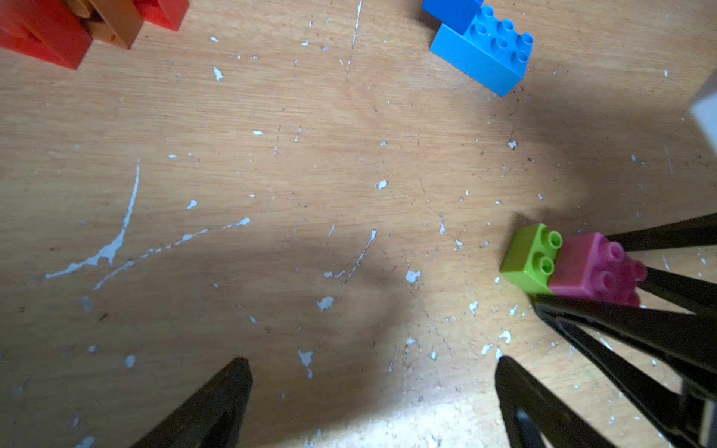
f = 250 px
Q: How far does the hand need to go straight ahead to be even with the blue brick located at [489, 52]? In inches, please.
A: Roughly 5.1 in ahead of the tips.
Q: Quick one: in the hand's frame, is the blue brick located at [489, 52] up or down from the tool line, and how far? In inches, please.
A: The gripper should go 4.3 in up.
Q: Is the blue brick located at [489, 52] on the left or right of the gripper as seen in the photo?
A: Right!
